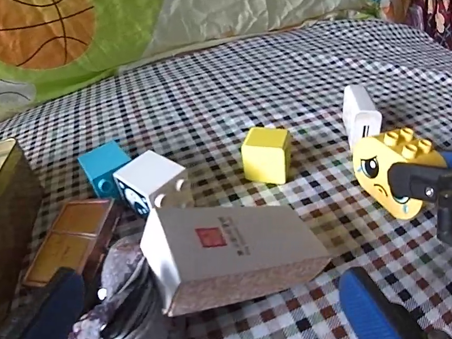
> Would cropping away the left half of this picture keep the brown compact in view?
no
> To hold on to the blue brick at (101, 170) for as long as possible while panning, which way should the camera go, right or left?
left
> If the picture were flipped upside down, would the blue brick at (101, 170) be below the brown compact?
yes
